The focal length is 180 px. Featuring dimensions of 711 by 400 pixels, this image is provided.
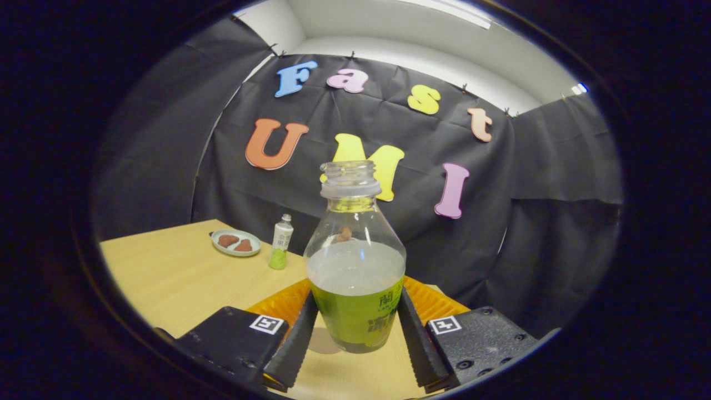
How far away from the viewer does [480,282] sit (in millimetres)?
769

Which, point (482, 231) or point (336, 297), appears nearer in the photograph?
point (336, 297)

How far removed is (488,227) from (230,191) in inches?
53.98

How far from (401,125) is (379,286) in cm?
89.9

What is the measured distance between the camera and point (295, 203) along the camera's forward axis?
760 mm

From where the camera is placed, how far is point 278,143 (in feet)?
2.511

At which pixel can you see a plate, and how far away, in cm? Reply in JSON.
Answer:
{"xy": [236, 243], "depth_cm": 54.4}

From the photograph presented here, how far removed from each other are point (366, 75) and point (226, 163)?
3.201 feet

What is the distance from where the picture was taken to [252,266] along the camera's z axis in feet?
1.518

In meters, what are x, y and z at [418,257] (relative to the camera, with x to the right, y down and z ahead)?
(0.278, 0.296, 0.792)

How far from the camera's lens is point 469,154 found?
0.812m

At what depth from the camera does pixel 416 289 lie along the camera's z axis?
0.106 metres

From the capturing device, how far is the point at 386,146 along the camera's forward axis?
0.805 m

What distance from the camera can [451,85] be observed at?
32.81 inches

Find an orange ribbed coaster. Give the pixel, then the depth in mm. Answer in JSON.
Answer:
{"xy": [278, 303], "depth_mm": 85}

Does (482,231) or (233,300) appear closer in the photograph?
(233,300)

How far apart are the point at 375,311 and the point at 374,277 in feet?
0.093

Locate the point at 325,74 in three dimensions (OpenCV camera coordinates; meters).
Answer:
(-0.211, -0.896, 0.786)

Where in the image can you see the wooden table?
[183,278]

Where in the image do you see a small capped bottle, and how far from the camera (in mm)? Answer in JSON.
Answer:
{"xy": [281, 241], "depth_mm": 514}

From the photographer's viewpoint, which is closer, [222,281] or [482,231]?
[222,281]
